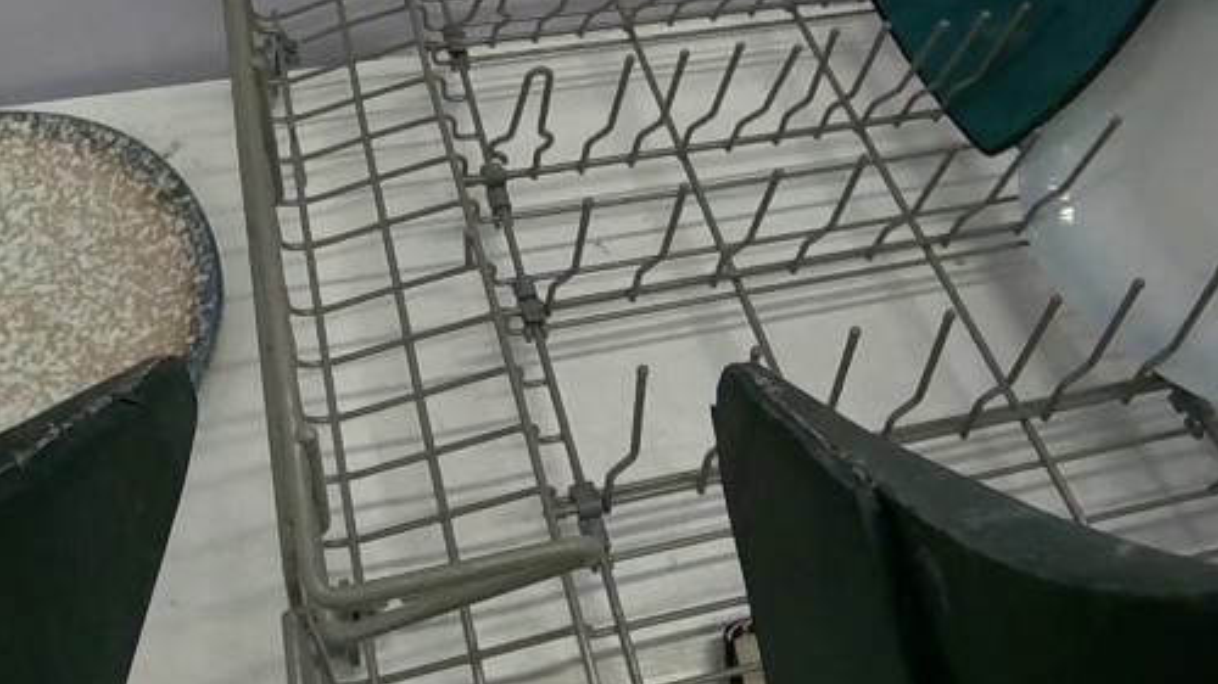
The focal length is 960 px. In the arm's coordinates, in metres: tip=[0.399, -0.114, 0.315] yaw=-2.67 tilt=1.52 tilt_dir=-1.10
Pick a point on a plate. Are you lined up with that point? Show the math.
Plate: pixel (1175, 203)
Going straight down, the gripper lands at: (437, 572)
Gap right in the image ≈ 0.330 m
Gap up in the image ≈ 0.209 m
Image right, in the arm's axes = (cos(yaw), sin(yaw)) = (cos(-2.67), sin(-2.67)) = (-0.891, -0.454)
Image up, in the arm's axes = (-sin(yaw), cos(yaw)) = (0.454, -0.891)
Move = gap right × image right + gap up × image up = 0.330 × (-0.891, -0.454) + 0.209 × (0.454, -0.891) = (-0.199, -0.336) m
Goal = tip + move = (0.399, -0.114) + (-0.199, -0.336) = (0.200, -0.450) m
Length of the move = √((-0.199)² + (-0.336)²) = 0.391 m
Lined up (within 0.02 m)? 0.391 ≥ 0.02, so no
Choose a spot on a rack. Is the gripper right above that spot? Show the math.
Rack: pixel (546, 193)
Going straight down, the gripper lands at: (437, 572)
Gap right in the image ≈ 0.057 m
Gap up in the image ≈ 0.290 m
Image right, in the arm's axes = (cos(yaw), sin(yaw)) = (cos(-2.67), sin(-2.67)) = (-0.891, -0.454)
Image up, in the arm's axes = (-sin(yaw), cos(yaw)) = (0.454, -0.891)
Move = gap right × image right + gap up × image up = 0.057 × (-0.891, -0.454) + 0.290 × (0.454, -0.891) = (0.081, -0.284) m
Goal = tip + move = (0.399, -0.114) + (0.081, -0.284) = (0.480, -0.398) m
Length of the move = √(0.081² + (-0.284)²) = 0.295 m
Lined up (within 0.02 m)? 0.295 ≥ 0.02, so no
